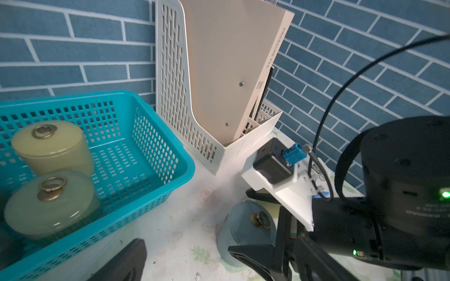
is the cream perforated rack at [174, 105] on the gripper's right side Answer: no
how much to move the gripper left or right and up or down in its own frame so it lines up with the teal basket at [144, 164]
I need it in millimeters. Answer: left: 174 mm and down: 103 mm
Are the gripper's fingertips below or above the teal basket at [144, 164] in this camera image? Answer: below
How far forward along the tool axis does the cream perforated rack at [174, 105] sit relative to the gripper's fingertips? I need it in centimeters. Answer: 35.0 cm
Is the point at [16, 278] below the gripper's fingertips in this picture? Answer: yes
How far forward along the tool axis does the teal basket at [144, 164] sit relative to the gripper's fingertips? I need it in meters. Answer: 0.249 m
